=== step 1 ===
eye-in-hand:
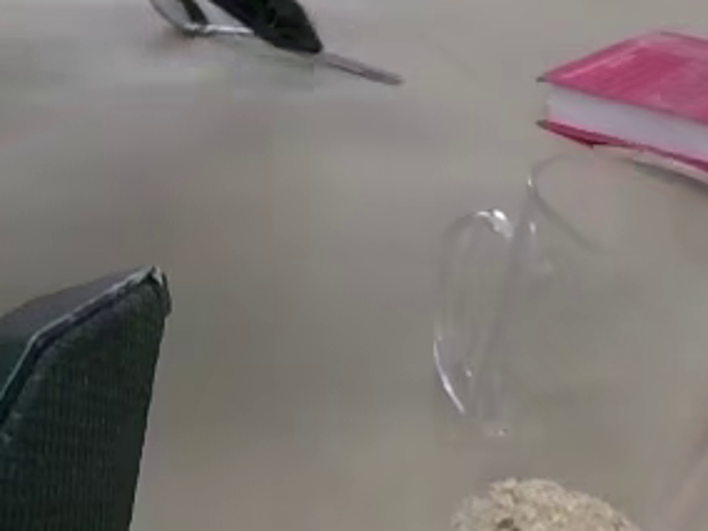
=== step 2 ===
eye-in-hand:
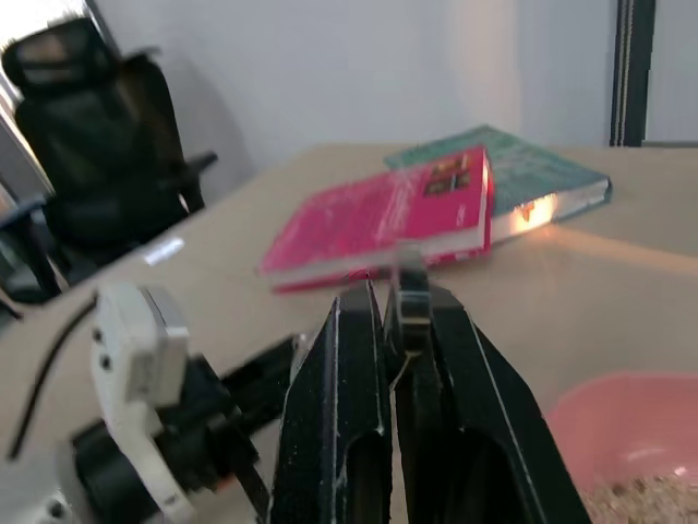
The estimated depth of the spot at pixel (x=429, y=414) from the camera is 62 millimetres.
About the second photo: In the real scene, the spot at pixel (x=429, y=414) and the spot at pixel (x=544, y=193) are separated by 405 millimetres, point to point.
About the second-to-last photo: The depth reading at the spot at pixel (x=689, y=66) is 606 millimetres.
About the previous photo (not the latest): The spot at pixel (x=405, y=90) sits 593 millimetres from the camera.
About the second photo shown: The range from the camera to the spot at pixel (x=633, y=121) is 633 millimetres.
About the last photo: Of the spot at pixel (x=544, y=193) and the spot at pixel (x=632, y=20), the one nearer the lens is the spot at pixel (x=544, y=193).
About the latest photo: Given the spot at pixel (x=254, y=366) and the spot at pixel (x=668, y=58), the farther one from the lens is the spot at pixel (x=668, y=58).
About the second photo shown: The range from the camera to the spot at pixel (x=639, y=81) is 607 millimetres.
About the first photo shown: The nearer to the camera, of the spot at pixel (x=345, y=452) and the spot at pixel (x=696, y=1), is the spot at pixel (x=345, y=452).
